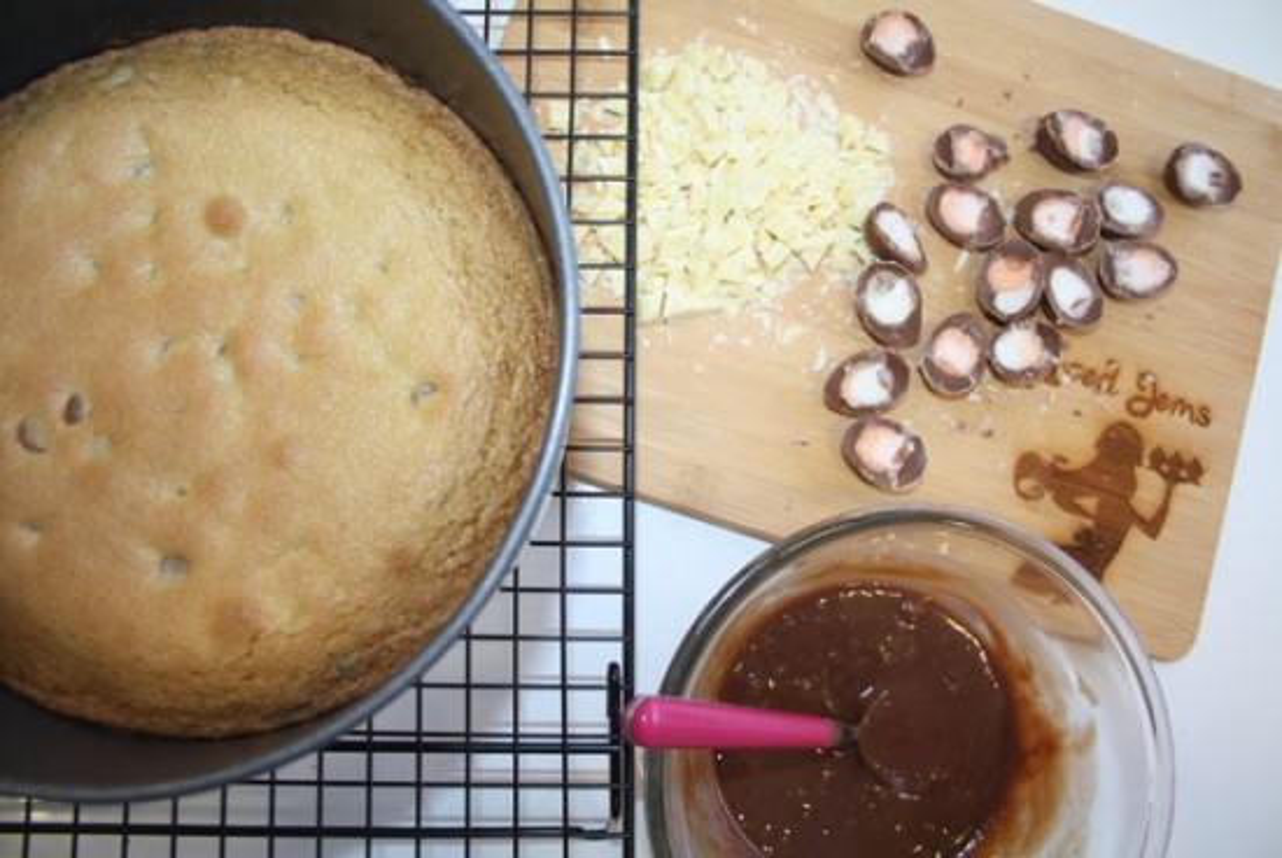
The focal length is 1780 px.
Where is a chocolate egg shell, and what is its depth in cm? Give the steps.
Location: (868, 383)
Opposite edges: (823, 402), (907, 367)
Span in pixels = sqrt((907 - 823)**2 + (402 - 367)**2) = 91 px
Physical span ~ 3.1 cm
Distance = focal length * physical span / span in pixels = 1780 * 3.1 / 91 = 60.6 cm
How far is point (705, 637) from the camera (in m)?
0.532
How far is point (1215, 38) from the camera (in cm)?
66.0
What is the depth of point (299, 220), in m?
0.492
